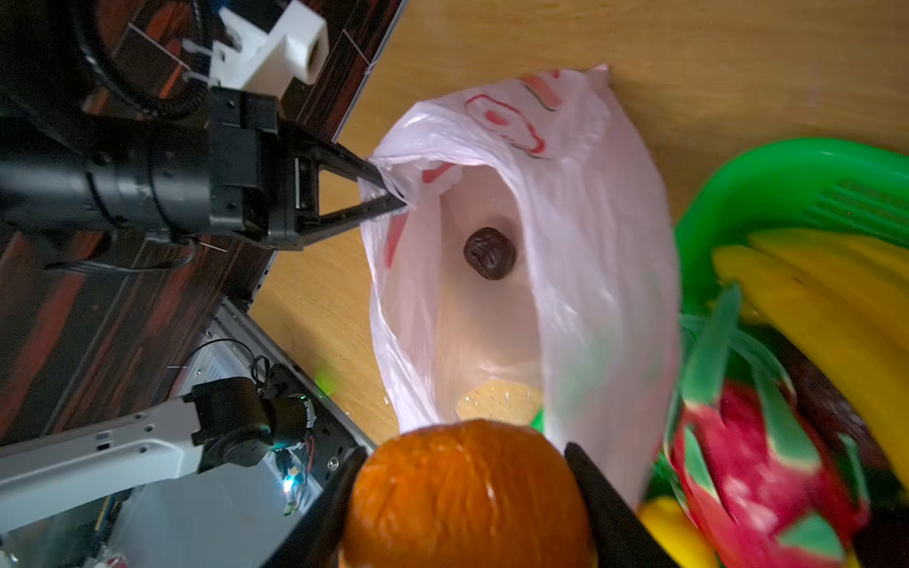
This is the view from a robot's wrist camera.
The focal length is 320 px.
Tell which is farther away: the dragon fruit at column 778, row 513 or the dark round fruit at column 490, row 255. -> That would be the dark round fruit.
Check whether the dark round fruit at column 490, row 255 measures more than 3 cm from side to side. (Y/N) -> Y
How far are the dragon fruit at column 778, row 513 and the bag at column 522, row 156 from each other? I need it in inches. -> It comes to 9.8 in.
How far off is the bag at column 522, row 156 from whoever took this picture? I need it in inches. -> I'd estimate 6.8 in.
